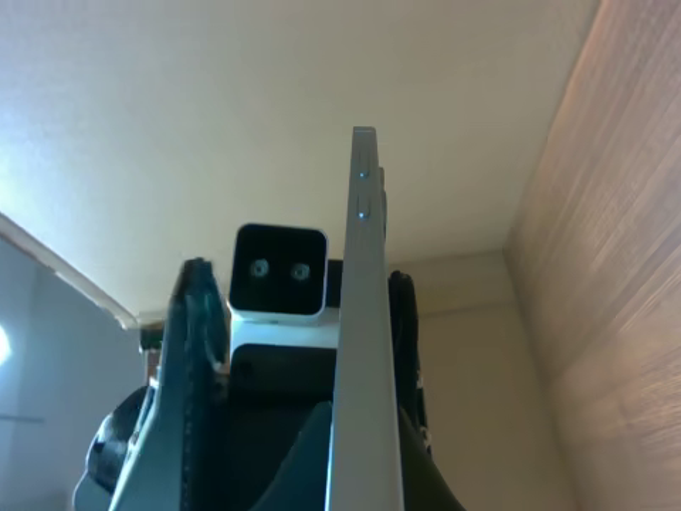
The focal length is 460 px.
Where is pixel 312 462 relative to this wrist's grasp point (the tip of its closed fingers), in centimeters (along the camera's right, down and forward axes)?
(-0.8, -0.4, -2.7)

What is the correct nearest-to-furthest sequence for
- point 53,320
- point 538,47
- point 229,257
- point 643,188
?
point 643,188, point 538,47, point 229,257, point 53,320

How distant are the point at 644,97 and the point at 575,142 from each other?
14.8 cm

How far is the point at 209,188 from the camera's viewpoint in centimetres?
64.6

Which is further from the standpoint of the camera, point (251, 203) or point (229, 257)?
point (229, 257)

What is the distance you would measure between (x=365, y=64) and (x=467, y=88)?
0.13 metres

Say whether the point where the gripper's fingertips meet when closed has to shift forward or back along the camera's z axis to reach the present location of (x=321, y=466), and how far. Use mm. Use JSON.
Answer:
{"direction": "back", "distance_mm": 28}

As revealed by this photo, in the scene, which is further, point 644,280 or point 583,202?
point 583,202

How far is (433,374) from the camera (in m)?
0.84

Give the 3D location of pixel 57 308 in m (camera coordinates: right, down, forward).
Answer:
(-1.431, 0.270, 2.382)

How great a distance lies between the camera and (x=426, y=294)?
89.6cm

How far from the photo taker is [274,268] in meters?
0.21

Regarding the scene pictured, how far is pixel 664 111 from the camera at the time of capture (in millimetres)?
382

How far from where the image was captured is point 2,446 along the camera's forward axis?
2.15 meters

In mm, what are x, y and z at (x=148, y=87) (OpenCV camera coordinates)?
(-202, -177, 490)

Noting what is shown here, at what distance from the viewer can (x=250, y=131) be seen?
561mm

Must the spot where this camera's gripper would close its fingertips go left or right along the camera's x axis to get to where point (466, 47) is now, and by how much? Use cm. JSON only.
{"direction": "right", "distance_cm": 13.0}

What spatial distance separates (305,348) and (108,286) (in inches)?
31.44

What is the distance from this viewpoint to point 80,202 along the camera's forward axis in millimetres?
647

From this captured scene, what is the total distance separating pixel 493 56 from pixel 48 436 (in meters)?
2.49

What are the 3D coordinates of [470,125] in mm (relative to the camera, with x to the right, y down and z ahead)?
(169, -168, 588)

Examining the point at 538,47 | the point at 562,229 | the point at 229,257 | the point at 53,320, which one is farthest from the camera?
the point at 53,320

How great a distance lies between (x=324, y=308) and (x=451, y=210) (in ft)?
1.97

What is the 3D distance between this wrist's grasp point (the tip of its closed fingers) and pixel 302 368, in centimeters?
8.5

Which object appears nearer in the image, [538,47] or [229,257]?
[538,47]

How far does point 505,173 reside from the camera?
690 mm

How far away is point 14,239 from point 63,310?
193.3 cm
